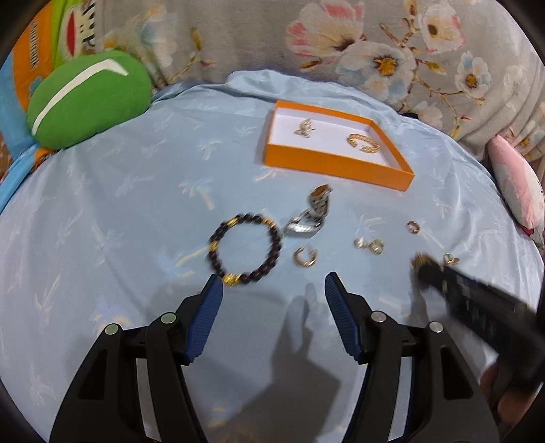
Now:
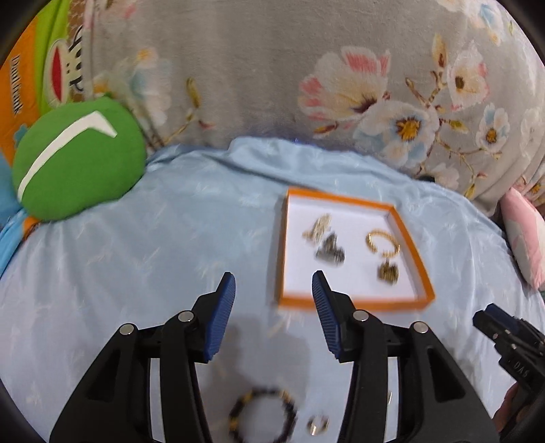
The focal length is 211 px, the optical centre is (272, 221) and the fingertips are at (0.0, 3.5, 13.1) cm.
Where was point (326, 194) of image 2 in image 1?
[309, 107]
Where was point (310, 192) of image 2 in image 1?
[296, 105]
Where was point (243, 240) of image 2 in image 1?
[238, 130]
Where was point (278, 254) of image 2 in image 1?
[266, 138]
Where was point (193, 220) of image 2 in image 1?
[195, 120]
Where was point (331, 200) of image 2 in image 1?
[315, 112]
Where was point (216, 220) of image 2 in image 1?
[215, 122]
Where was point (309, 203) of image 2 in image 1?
[295, 113]
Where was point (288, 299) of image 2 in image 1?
[273, 151]
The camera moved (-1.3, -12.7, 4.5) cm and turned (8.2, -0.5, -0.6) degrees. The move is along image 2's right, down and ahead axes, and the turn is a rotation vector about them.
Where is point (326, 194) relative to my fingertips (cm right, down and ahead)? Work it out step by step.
In image 1: (309, 107)
Lens distortion: too large to triangulate
Depth ≈ 35.6 cm
Right of the camera ≈ 9.3 cm
Down from the camera ≈ -4.6 cm
From the fingertips = (right, down, depth) - fingertips = (9.3, -4.6, 35.6) - (0.0, 3.5, 13.1) = (9.3, -8.1, 22.5) cm
Is that point where the fingertips would close? no
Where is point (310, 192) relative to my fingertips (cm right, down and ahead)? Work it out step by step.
In image 1: (296, 105)
Lens distortion: too large to triangulate
Depth ≈ 35.6 cm
Right of the camera ≈ 6.6 cm
Down from the camera ≈ -4.9 cm
From the fingertips = (right, down, depth) - fingertips = (6.6, -4.9, 35.6) - (0.0, 3.5, 13.1) = (6.6, -8.4, 22.5) cm
Is that point where the fingertips would close? no
